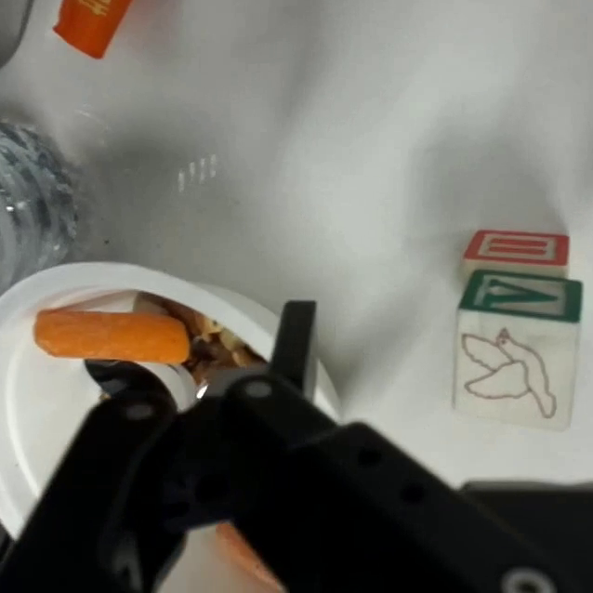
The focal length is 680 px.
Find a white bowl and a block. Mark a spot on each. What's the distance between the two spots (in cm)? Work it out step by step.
White bowl: at (29, 391), depth ≈ 25.6 cm
Block: at (520, 308), depth ≈ 17.0 cm
Difference across the image ≈ 16.7 cm
Depth difference = 25.6 - 17.0 = 8.6 cm
Straight-line distance = √(difference across the image² + depth difference²) = √(16.7² + 8.6²) = 18.8 cm
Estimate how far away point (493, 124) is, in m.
0.209
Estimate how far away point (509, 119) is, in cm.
20.7
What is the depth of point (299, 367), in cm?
12.8
